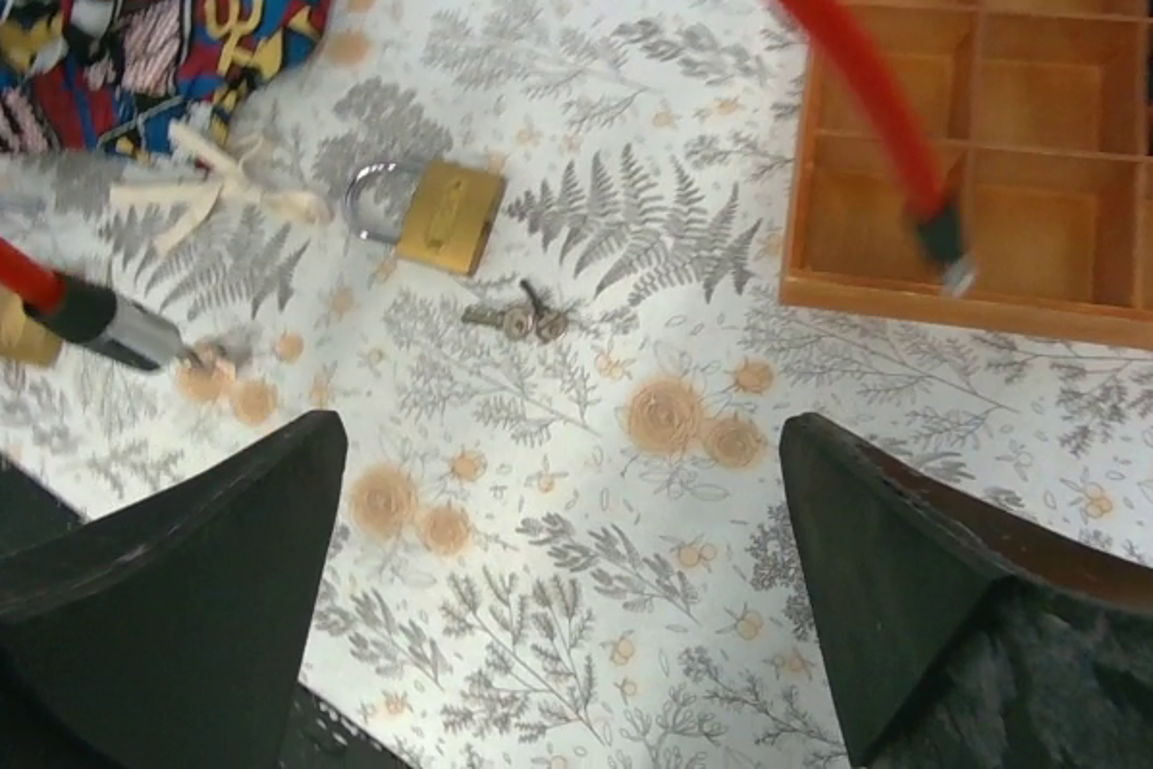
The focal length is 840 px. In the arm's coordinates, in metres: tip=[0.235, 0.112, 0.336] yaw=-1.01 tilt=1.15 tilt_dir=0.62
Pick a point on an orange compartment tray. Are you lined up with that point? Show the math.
Orange compartment tray: at (1074, 317)
Going straight down, the gripper lands at: (653, 505)
Gap right in the image: about 0.218 m
Gap up in the image: about 0.089 m
Image right, in the arm's axes = (cos(yaw), sin(yaw)) = (cos(-1.01), sin(-1.01)) = (0.532, -0.847)
Image up, in the arm's axes = (-sin(yaw), cos(yaw)) = (0.847, 0.532)
Move = gap right * image right + gap up * image up = 0.218 * (0.532, -0.847) + 0.089 * (0.847, 0.532) = (0.191, -0.137) m
Target = tip + move = (0.235, 0.112) + (0.191, -0.137) = (0.426, -0.025) m
Distance to move = sqrt(0.191^2 + (-0.137)^2) = 0.235 m
Lined up (within 0.02 m)? 0.235 >= 0.02, so no
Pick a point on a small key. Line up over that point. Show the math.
Small key: at (519, 313)
Going straight down, the gripper lands at: (653, 505)
Gap right in the image: about -0.077 m
Gap up in the image: about 0.114 m
Image right, in the arm's axes = (cos(yaw), sin(yaw)) = (cos(-1.01), sin(-1.01)) = (0.532, -0.847)
Image up, in the arm's axes = (-sin(yaw), cos(yaw)) = (0.847, 0.532)
Move = gap right * image right + gap up * image up = -0.077 * (0.532, -0.847) + 0.114 * (0.847, 0.532) = (0.056, 0.126) m
Target = tip + move = (0.235, 0.112) + (0.056, 0.126) = (0.291, 0.238) m
Distance to move = sqrt(0.056^2 + 0.126^2) = 0.138 m
Lined up before the move (within 0.02 m)? 0.138 >= 0.02, so no
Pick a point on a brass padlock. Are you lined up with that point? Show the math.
Brass padlock: at (446, 216)
Going straight down, the gripper lands at: (653, 505)
Gap right in the image: about -0.121 m
Gap up in the image: about 0.173 m
Image right, in the arm's axes = (cos(yaw), sin(yaw)) = (cos(-1.01), sin(-1.01)) = (0.532, -0.847)
Image up, in the arm's axes = (-sin(yaw), cos(yaw)) = (0.847, 0.532)
Move = gap right * image right + gap up * image up = -0.121 * (0.532, -0.847) + 0.173 * (0.847, 0.532) = (0.082, 0.195) m
Target = tip + move = (0.235, 0.112) + (0.082, 0.195) = (0.317, 0.307) m
Distance to move = sqrt(0.082^2 + 0.195^2) = 0.212 m
Lined up (within 0.02 m)? 0.212 >= 0.02, so no
